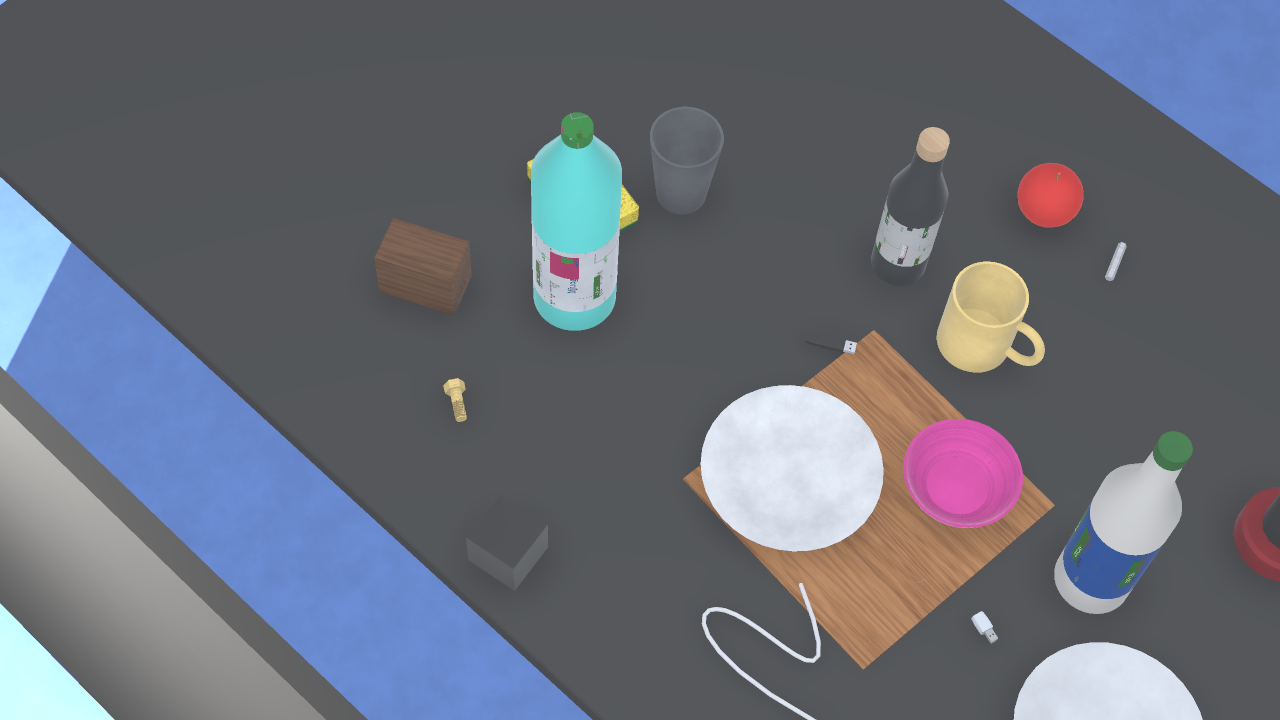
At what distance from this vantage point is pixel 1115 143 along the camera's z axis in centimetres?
221.6

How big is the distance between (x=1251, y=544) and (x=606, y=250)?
702 mm

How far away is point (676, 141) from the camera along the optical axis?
212.6 cm

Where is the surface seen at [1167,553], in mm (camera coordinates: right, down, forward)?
(530, 194, 1980)

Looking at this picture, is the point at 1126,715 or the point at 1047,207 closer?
the point at 1126,715

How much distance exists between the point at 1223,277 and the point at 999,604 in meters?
0.47

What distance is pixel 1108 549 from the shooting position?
5.977 feet

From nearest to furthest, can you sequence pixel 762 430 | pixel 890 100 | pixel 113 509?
pixel 113 509 → pixel 762 430 → pixel 890 100

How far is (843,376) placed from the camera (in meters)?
2.06

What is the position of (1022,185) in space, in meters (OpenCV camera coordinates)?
(0.414, -0.189, 2.130)

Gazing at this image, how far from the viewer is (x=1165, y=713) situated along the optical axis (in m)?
1.89

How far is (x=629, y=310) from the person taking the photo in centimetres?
209.0

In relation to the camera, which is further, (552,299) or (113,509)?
(552,299)

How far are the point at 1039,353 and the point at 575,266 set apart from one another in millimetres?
482

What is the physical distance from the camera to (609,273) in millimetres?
2006

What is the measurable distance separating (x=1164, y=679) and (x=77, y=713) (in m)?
1.55

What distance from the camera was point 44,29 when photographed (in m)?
2.24
